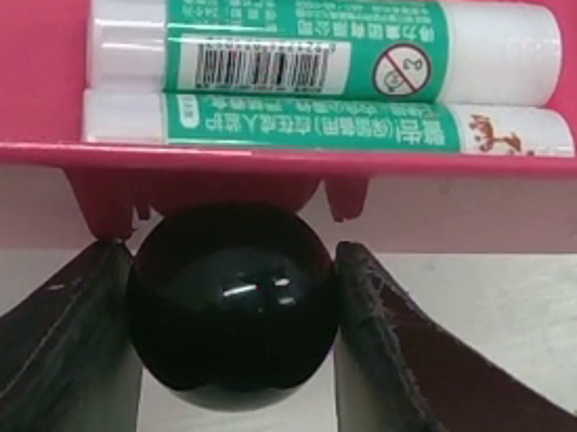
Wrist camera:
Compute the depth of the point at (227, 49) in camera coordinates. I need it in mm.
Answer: That's 137 millimetres.
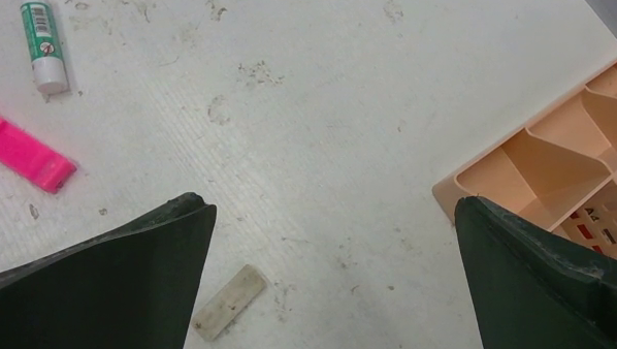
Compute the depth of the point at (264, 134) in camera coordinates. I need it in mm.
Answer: That's 364 millimetres.
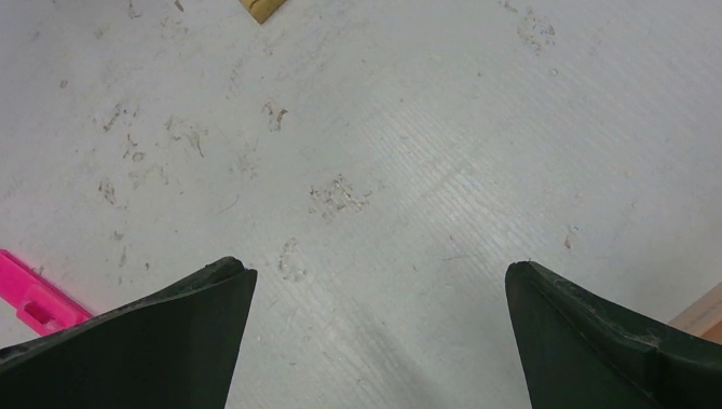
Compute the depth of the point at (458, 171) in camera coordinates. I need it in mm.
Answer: That's 254 millimetres.
